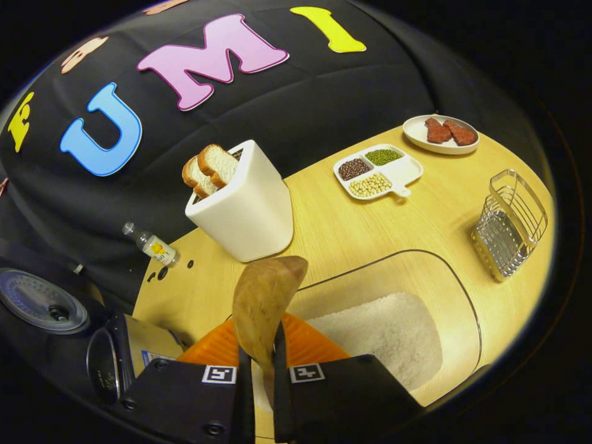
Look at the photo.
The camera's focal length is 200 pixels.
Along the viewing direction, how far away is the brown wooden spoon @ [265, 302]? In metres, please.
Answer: 0.095
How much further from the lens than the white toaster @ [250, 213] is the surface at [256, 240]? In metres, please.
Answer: 0.041
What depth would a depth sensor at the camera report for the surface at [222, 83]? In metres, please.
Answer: 0.369
